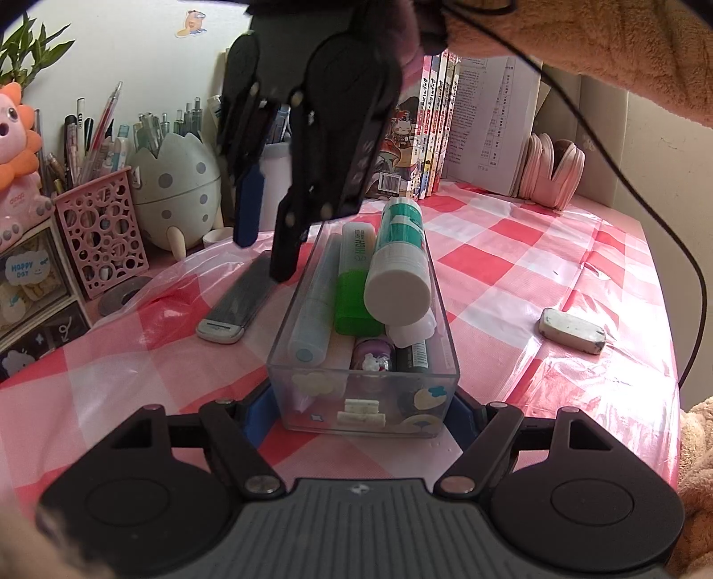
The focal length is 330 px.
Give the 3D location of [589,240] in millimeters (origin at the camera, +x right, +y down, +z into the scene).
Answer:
(292, -84, 338)

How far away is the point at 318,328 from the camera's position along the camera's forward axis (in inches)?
5.96

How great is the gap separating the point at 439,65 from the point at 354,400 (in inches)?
15.97

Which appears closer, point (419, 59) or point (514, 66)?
point (419, 59)

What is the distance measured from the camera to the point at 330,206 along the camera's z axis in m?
0.15

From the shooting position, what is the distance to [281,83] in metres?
0.14

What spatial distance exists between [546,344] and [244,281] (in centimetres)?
21.9

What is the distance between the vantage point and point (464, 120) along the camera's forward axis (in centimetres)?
44.9

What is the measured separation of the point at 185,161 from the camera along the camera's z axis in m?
0.23

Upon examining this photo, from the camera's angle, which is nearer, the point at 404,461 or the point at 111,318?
the point at 404,461

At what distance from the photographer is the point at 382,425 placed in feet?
0.45

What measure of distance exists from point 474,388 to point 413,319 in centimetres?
5.8

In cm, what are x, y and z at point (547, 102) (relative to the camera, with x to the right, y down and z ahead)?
(36.0, -39.0, 46.3)

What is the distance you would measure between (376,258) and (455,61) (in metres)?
0.38

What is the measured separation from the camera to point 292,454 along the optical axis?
0.437ft

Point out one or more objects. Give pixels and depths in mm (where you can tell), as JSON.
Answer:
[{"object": "clear organizer box", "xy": [357, 401]}, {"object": "eraser", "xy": [573, 331], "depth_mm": 188}, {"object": "glue stick", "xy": [399, 267], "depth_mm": 138}, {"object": "checked tablecloth", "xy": [513, 267], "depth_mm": 273}]

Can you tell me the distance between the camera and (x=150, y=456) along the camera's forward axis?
5.7cm

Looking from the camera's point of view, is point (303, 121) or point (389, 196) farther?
point (389, 196)
